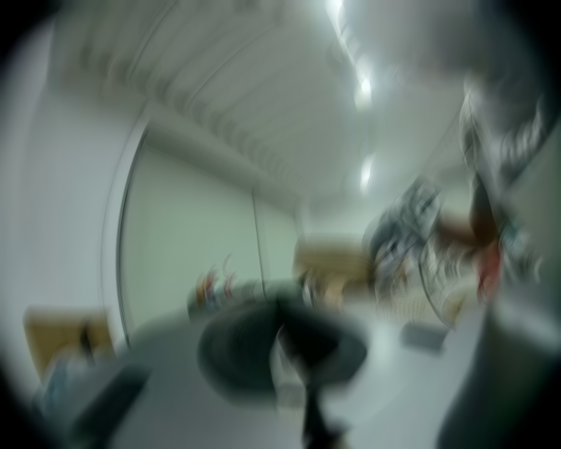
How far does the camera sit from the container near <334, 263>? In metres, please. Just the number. 0.22
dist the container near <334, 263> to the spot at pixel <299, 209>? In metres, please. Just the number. 3.57
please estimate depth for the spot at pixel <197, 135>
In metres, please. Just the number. 1.25
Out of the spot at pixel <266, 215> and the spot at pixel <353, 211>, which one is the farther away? spot at pixel <353, 211>
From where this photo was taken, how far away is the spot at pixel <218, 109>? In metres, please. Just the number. 1.23
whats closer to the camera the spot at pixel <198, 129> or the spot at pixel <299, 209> spot at pixel <198, 129>
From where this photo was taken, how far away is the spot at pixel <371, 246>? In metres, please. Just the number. 0.25
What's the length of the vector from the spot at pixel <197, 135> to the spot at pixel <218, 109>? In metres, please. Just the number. 0.38
